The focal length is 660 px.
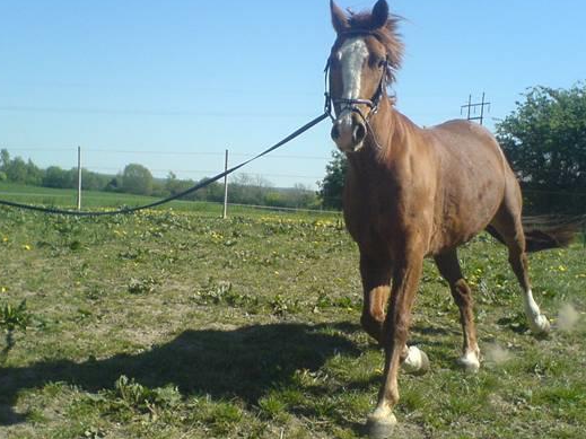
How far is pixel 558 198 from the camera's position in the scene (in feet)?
70.8

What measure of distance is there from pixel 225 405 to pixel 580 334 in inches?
152

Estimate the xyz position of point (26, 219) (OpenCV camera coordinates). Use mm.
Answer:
(-5444, 0, 13346)

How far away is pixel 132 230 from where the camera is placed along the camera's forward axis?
12542 mm

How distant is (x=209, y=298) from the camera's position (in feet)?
23.2

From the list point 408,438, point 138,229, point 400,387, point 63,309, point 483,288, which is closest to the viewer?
point 408,438

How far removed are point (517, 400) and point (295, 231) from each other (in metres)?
9.50

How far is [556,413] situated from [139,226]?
10.4 m

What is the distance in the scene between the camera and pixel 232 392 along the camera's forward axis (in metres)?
4.53

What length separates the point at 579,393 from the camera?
4772mm

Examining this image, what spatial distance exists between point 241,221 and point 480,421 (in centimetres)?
1209

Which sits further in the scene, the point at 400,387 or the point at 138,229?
the point at 138,229

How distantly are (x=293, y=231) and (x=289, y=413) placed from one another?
981cm

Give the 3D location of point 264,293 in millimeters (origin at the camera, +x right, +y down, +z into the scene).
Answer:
(-323, 848, 7536)

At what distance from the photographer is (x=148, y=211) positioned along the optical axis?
19324mm

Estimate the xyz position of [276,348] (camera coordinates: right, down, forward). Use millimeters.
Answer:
(-142, 1070, 5513)

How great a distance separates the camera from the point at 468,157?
594cm

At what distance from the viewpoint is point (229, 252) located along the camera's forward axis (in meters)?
10.5

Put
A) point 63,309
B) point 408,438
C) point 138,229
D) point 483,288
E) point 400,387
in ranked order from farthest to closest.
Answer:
point 138,229 → point 483,288 → point 63,309 → point 400,387 → point 408,438

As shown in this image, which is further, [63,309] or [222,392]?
[63,309]

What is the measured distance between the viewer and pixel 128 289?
7.37 m

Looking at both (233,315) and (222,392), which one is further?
(233,315)

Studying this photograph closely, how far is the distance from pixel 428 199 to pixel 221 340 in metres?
2.20
